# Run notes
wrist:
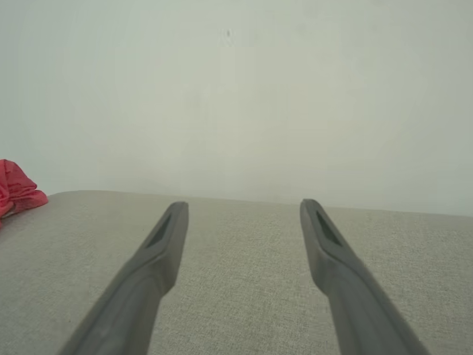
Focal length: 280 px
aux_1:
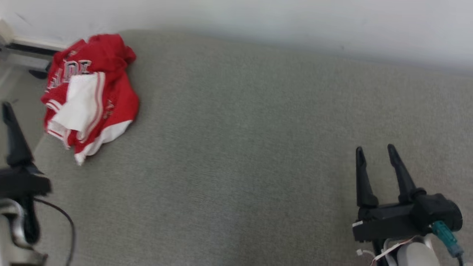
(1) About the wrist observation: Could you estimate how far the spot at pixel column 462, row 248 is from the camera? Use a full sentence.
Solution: The depth at the spot at pixel column 462, row 248 is 25cm.
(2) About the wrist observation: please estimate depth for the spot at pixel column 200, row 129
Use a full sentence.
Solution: The depth of the spot at pixel column 200, row 129 is 59cm.
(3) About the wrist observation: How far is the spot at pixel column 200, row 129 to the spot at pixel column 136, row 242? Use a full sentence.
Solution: Measured in 3D, the distance from the spot at pixel column 200, row 129 to the spot at pixel column 136, row 242 is 32cm.
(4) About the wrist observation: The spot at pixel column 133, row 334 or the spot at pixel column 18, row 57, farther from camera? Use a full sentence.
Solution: Comparing how far the spot at pixel column 133, row 334 and the spot at pixel column 18, row 57 are from the camera, the farther is the spot at pixel column 18, row 57.
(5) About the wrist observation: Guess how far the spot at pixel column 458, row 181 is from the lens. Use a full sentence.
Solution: The spot at pixel column 458, row 181 lies at roughly 42cm from the camera.
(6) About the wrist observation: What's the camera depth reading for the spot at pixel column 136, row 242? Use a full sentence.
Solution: The camera sees the spot at pixel column 136, row 242 at a depth of 33cm.
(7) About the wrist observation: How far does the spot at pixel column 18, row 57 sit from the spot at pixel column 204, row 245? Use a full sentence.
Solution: The distance separating the spot at pixel column 204, row 245 and the spot at pixel column 18, row 57 is roughly 77cm.
